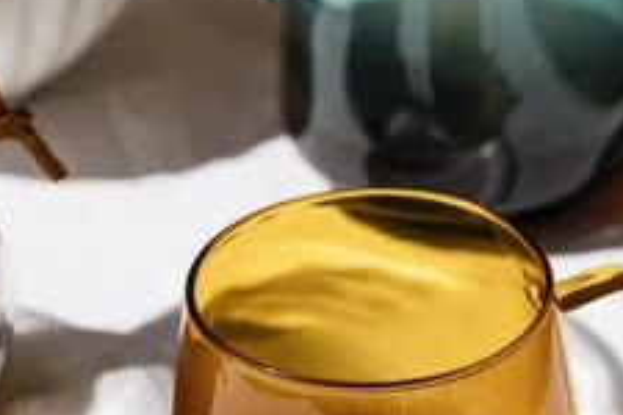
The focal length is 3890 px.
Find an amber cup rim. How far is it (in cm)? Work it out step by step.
Pixel: (383, 383)
Opposite edges: (184, 300), (555, 283)
Span in pixels = √((555 - 184)² + (300 - 283)²) = 371 px
Physical span ≈ 8.0 cm
Distance = focal length × physical span / span in pixels = 3890 × 8.0 / 371 = 83.9 cm
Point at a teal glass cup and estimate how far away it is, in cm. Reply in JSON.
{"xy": [463, 6], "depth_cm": 97.0}
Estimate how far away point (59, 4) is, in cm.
105.2
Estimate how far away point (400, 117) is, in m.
0.984
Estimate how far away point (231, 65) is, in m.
1.094
